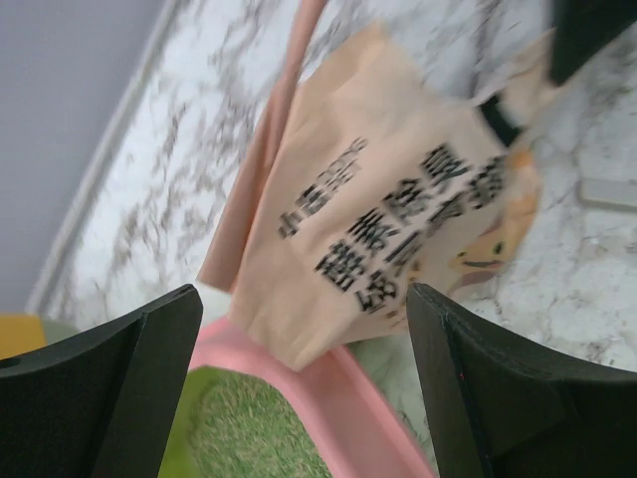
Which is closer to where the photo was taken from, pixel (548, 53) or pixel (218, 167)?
Pixel (548, 53) is nearer the lens.

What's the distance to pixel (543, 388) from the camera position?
Close to 2.4 inches.

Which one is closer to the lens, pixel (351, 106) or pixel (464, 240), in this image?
Pixel (351, 106) is the nearer one.

